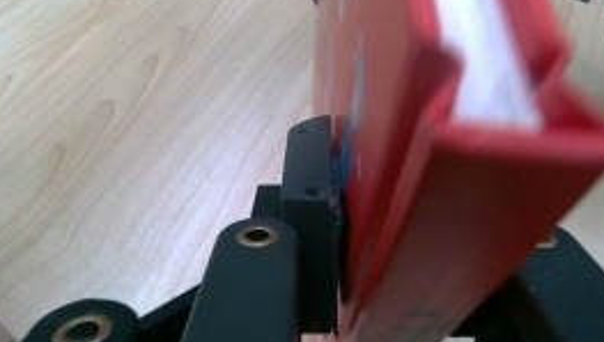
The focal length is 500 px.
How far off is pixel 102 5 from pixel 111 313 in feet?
1.174

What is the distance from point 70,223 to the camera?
0.277 m

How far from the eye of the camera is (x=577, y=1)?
476 mm

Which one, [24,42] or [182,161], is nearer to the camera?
[182,161]

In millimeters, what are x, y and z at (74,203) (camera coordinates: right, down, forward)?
(-128, 18, 284)

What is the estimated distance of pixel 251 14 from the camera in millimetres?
390

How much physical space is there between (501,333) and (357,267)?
0.076 ft

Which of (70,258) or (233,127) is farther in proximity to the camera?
(233,127)

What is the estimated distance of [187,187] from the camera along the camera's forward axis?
0.301 m

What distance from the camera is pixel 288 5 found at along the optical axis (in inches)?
15.87

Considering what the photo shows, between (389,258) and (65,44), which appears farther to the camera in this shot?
(65,44)

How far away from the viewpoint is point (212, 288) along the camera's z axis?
0.065 metres

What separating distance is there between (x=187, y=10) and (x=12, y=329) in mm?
247

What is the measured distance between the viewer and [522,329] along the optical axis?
64 mm

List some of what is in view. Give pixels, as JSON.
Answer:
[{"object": "red cover", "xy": [426, 106]}]

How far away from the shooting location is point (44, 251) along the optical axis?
0.876ft

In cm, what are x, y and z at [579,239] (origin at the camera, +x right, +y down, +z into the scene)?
(18.2, 4.5, 32.2)
